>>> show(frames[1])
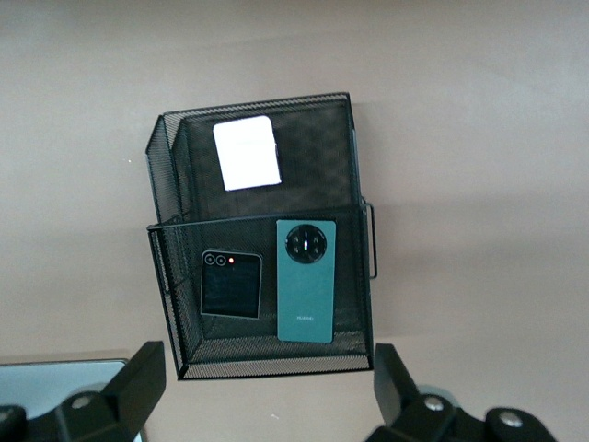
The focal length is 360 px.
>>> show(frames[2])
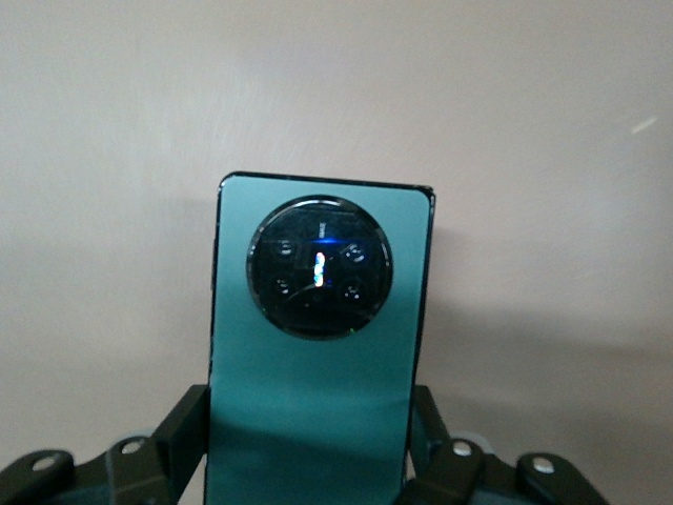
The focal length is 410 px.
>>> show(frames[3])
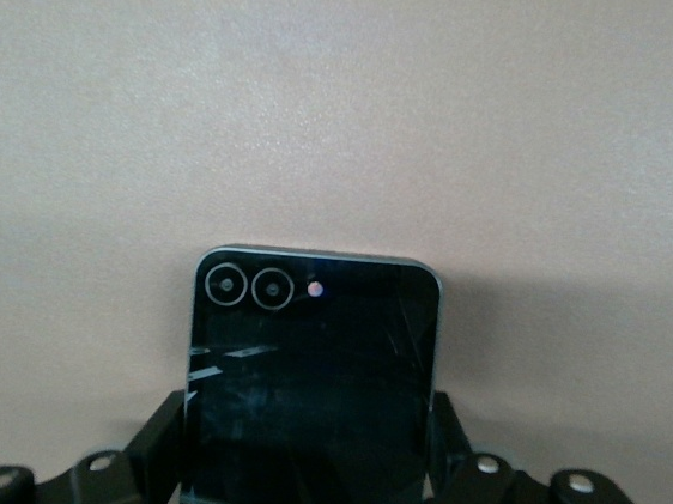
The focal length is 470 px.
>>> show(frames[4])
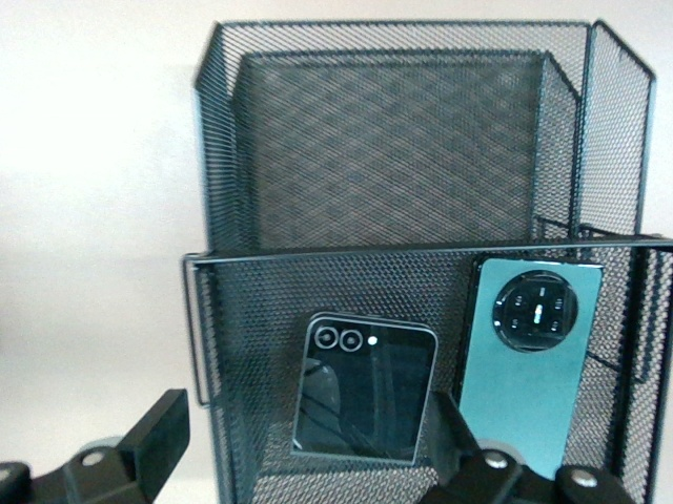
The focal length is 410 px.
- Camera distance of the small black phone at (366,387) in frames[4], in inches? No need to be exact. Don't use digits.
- Nine inches.
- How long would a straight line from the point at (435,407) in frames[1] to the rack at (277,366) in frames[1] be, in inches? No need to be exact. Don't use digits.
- Fifteen inches.
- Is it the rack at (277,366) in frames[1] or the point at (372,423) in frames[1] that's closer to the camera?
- The rack at (277,366) in frames[1].
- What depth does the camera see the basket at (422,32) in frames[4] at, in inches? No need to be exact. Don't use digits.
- Eleven inches.
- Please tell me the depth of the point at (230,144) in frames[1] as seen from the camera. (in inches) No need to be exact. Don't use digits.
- Eighteen inches.
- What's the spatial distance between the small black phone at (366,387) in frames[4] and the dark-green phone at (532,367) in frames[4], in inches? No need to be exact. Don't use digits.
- Four inches.
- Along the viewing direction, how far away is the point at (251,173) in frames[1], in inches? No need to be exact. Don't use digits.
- Eighteen inches.
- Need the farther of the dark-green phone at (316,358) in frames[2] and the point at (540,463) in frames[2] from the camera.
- The dark-green phone at (316,358) in frames[2].
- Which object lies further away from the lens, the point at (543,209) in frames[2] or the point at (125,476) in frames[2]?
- The point at (543,209) in frames[2].
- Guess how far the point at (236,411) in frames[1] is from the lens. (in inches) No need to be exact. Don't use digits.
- Twenty-five inches.
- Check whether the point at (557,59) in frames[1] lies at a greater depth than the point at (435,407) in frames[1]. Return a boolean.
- True
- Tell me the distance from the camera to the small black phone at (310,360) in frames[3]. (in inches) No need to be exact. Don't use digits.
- Five inches.
